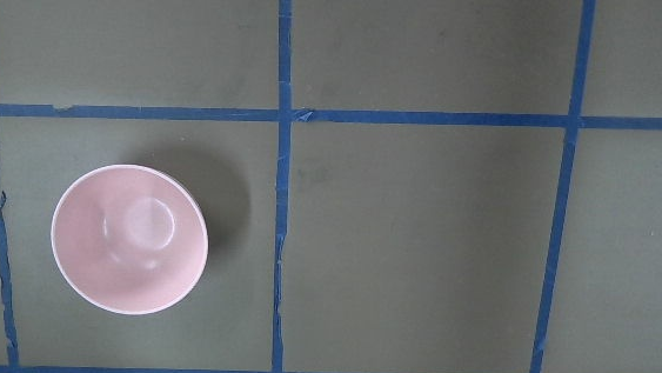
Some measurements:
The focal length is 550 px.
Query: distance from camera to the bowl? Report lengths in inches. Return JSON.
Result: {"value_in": 18.2}
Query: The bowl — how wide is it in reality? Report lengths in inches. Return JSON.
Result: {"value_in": 4.6}
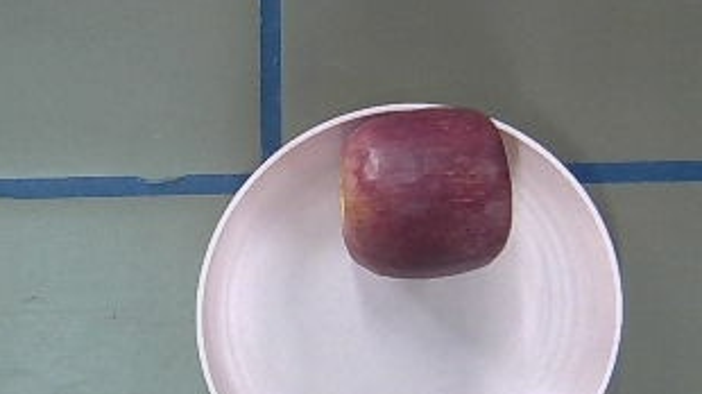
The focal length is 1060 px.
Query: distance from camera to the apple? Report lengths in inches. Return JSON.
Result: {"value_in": 17.1}
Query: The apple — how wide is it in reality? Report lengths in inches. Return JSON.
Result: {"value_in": 2.7}
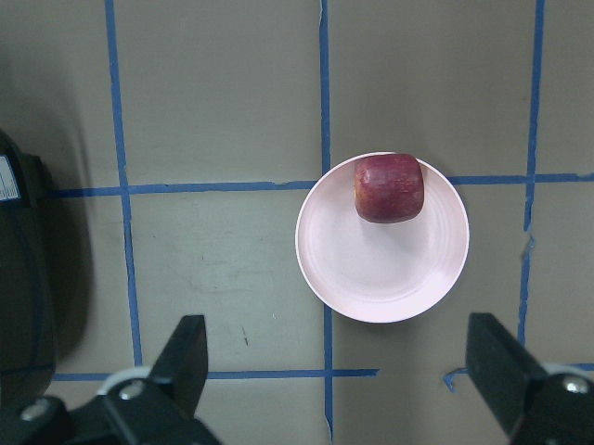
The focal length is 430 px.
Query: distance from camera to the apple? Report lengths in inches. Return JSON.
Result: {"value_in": 17.2}
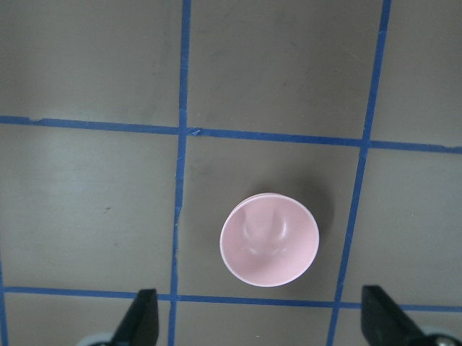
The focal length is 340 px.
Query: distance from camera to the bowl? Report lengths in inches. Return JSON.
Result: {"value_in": 17.9}
